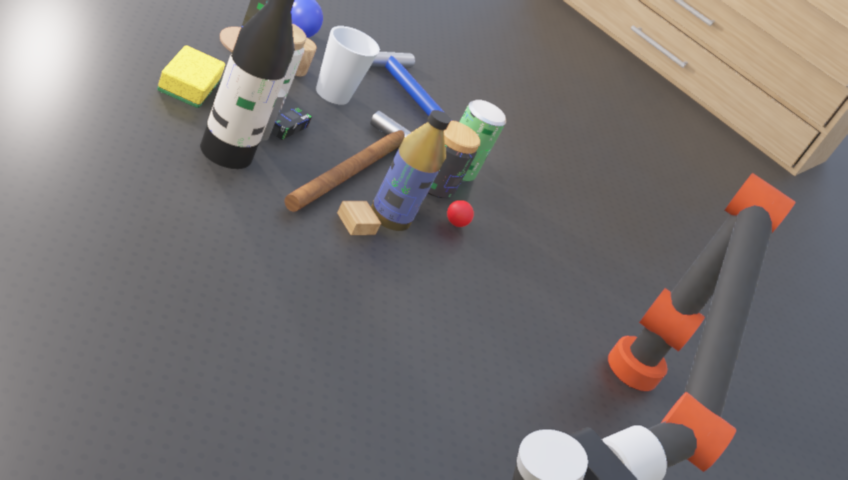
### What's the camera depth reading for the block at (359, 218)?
Estimated at 1.33 m.

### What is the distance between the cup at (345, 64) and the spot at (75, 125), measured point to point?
Approximately 0.45 m.

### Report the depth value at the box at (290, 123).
Looks like 1.45 m.

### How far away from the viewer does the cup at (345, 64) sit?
That's 1.54 m.

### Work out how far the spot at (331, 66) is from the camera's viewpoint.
It's about 1.56 m away.

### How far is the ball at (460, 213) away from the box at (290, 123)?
Around 0.29 m.

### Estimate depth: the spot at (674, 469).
That's 1.24 m.

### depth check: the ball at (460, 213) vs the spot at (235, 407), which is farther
The ball at (460, 213) lies farther out.

